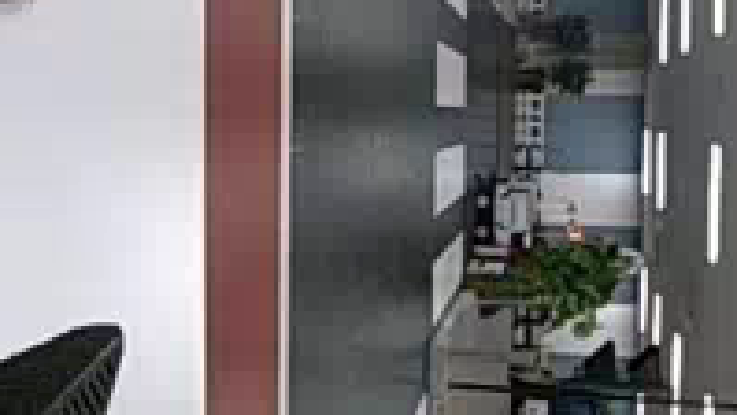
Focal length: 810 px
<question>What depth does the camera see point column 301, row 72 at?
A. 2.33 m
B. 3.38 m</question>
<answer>B. 3.38 m</answer>
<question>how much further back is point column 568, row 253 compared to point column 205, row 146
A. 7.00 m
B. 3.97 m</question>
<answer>A. 7.00 m</answer>
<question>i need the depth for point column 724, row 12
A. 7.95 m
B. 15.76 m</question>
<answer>A. 7.95 m</answer>
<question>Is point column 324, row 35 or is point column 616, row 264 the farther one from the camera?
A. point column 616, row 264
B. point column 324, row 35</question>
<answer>A. point column 616, row 264</answer>
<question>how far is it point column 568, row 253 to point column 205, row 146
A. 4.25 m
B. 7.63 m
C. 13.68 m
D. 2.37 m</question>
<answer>B. 7.63 m</answer>
